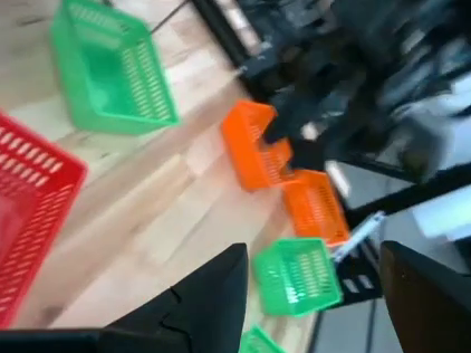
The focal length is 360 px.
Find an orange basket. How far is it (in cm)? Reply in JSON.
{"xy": [260, 160], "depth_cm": 59.9}
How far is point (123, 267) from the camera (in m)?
0.381
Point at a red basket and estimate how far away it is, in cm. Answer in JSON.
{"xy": [0, 181], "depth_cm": 31.4}
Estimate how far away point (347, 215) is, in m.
0.865
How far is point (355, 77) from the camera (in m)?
0.290
